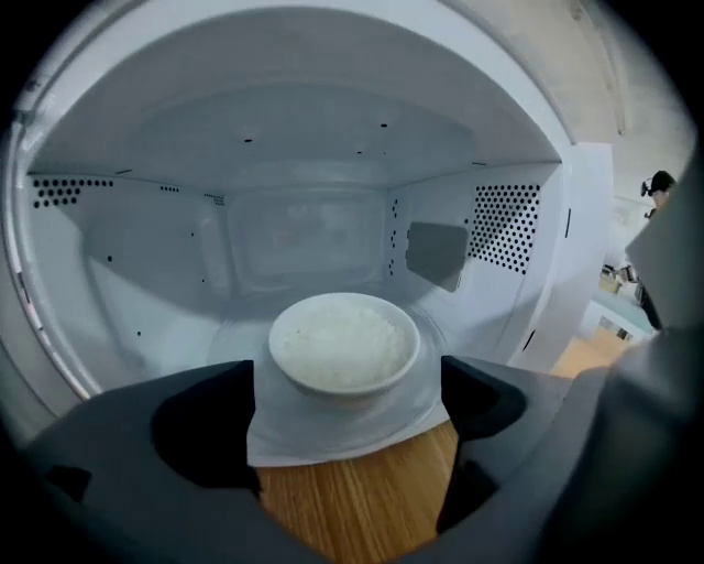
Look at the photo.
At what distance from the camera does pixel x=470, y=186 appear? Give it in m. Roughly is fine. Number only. 0.12
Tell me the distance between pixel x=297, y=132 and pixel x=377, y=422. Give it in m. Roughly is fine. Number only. 0.22
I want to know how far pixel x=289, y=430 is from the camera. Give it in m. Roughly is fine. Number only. 0.08
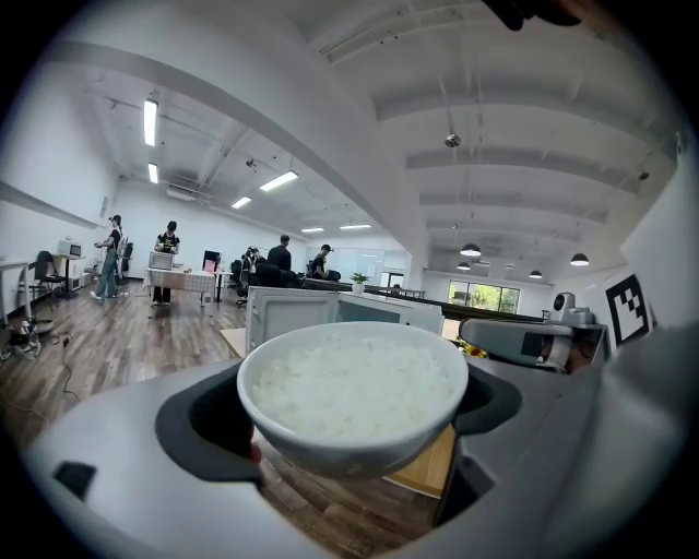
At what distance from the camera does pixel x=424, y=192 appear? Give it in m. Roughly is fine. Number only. 3.98
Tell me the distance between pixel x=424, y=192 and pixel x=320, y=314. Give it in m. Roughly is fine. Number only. 4.67
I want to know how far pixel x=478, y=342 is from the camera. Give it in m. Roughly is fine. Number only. 0.13
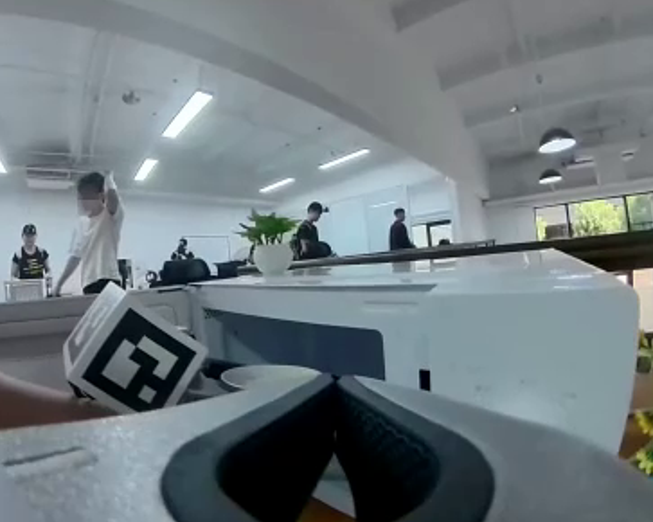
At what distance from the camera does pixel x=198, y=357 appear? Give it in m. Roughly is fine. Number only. 0.18
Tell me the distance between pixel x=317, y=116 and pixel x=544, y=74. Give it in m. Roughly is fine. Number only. 3.70
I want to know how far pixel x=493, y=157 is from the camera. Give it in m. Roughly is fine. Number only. 5.07
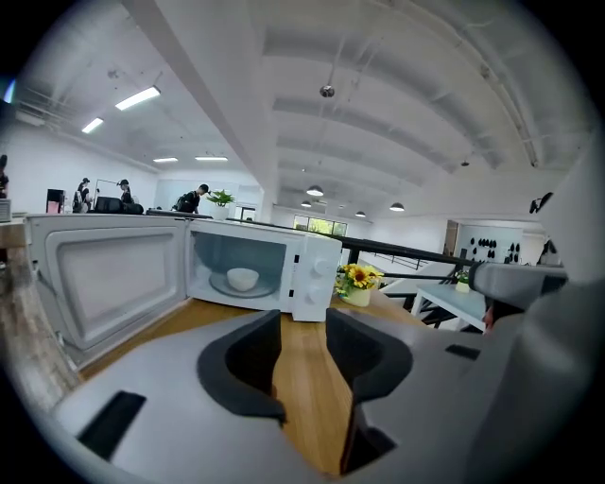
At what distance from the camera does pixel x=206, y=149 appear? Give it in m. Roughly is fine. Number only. 3.58
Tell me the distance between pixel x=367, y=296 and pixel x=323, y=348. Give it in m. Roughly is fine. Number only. 0.32
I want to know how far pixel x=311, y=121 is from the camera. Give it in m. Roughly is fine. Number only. 2.98
